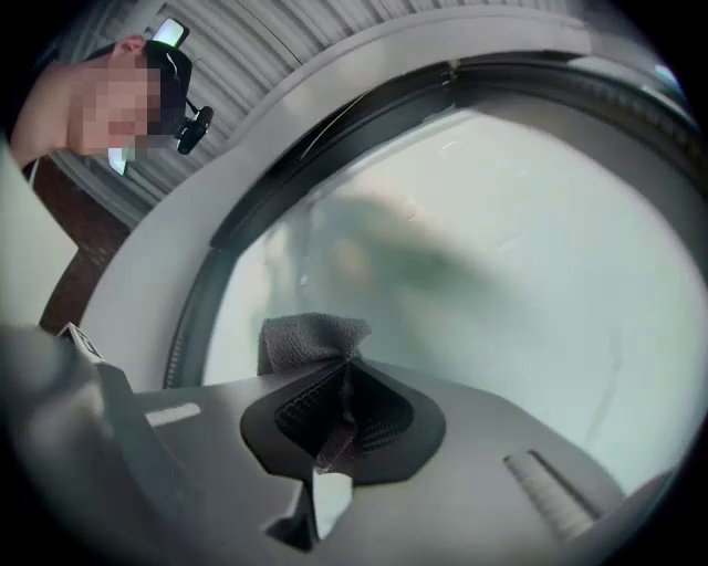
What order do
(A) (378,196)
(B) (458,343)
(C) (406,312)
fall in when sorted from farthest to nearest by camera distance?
(A) (378,196)
(C) (406,312)
(B) (458,343)

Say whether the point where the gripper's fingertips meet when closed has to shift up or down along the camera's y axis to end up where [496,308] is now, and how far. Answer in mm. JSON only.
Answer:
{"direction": "up", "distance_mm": 35}

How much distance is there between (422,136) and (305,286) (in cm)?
31.8

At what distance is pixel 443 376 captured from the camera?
8.4cm

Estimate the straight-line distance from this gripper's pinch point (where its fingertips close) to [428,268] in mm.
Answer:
92

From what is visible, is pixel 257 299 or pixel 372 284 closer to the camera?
pixel 372 284

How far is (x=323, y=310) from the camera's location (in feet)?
0.56

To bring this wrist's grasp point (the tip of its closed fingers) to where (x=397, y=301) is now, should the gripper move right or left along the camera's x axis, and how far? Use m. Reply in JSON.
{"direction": "right", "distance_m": 0.042}

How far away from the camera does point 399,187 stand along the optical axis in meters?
0.19

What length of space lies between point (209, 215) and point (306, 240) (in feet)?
2.20

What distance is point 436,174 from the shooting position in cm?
16.6

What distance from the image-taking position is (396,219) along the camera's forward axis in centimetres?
17.0

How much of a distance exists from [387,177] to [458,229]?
0.15m

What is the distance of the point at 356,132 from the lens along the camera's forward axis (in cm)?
27.9

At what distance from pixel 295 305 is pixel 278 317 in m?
0.04

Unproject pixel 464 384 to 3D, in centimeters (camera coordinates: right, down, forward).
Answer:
(6.3, 6.0, 7.5)

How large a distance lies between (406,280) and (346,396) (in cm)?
9.5

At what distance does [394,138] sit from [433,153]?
147 mm

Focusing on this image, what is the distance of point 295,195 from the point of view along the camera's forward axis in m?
0.39

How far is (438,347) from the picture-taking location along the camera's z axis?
0.09 metres

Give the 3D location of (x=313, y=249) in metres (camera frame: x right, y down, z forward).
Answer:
(-0.059, -0.045, 0.242)

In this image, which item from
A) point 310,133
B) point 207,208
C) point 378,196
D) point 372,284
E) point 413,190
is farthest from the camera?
point 207,208

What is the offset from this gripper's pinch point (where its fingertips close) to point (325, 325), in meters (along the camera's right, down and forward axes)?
(-0.011, -0.023, 0.000)

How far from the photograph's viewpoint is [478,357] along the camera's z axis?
77 mm

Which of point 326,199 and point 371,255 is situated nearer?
point 371,255

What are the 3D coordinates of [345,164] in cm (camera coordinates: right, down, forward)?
(-1.7, -26.8, 34.2)

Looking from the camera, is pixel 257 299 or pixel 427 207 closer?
pixel 427 207
